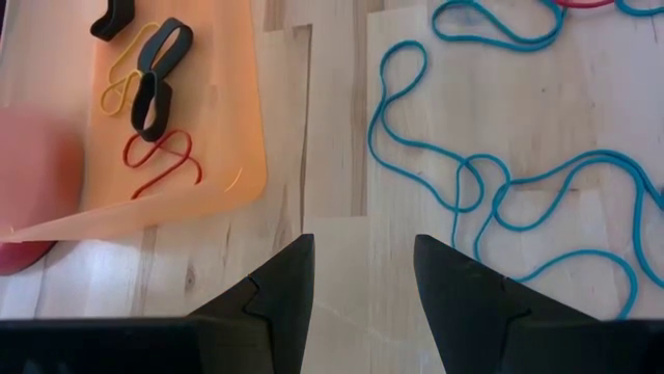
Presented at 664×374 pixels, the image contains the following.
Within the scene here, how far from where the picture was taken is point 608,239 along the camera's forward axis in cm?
17.8

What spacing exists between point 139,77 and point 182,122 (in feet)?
0.233

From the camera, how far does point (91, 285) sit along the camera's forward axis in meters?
0.260

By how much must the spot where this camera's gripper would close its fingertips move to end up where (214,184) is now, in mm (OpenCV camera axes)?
(-76, -22, 74)

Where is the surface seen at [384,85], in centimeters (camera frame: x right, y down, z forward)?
(3.5, -7.3, 23.5)

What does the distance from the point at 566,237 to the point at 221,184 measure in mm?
192

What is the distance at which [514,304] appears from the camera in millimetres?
62

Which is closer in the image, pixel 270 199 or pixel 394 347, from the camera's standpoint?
pixel 394 347

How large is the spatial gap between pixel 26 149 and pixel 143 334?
31.4 cm

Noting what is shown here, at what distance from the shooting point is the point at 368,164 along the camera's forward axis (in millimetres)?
224

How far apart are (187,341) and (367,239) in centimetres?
18.2

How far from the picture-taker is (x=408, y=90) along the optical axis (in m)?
0.229

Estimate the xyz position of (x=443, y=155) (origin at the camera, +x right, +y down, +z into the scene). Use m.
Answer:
(0.069, -0.022, 0.212)

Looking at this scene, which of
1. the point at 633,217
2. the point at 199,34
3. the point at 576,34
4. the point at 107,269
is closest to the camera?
the point at 633,217

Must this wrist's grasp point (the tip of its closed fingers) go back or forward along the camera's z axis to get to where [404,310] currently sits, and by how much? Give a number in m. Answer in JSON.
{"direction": "forward", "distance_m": 0.087}

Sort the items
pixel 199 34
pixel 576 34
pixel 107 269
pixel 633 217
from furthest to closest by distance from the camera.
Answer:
1. pixel 199 34
2. pixel 107 269
3. pixel 576 34
4. pixel 633 217

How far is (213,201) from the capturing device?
0.708 ft

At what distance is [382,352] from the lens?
19.4cm

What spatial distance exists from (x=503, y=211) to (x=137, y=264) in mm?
260

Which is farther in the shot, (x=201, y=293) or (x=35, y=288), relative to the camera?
(x=35, y=288)

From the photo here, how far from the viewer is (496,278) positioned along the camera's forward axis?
0.074m

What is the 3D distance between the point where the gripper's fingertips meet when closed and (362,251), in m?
0.104

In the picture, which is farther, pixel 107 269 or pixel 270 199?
pixel 107 269

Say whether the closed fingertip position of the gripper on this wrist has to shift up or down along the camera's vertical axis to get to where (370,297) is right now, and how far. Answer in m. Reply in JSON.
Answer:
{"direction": "down", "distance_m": 0.046}

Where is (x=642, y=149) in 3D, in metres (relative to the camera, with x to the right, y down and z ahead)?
(0.170, -0.023, 0.184)

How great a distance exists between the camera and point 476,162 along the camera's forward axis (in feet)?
0.675

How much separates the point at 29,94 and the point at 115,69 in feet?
0.345
